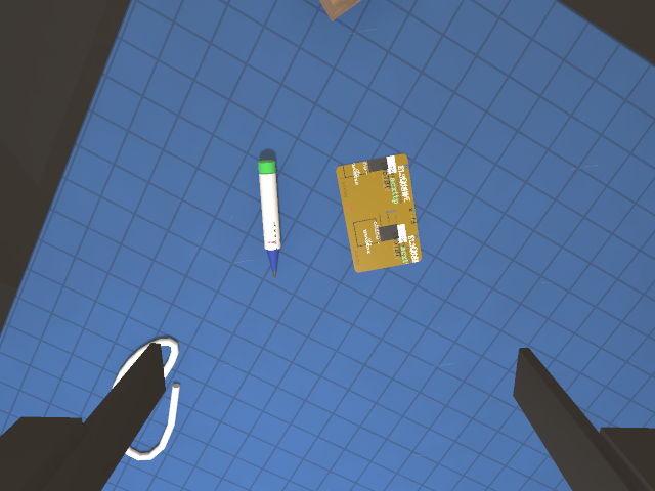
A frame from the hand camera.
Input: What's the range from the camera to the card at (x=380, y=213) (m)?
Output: 0.345 metres.
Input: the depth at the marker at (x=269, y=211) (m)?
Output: 0.333 metres.
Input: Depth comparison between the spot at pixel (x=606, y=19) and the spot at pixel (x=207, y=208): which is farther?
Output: The spot at pixel (x=606, y=19).
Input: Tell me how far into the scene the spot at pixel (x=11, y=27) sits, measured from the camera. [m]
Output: 0.932 metres.
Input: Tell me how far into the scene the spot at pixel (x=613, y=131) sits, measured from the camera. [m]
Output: 0.330 metres.
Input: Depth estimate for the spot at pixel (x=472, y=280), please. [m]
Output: 0.362 metres.
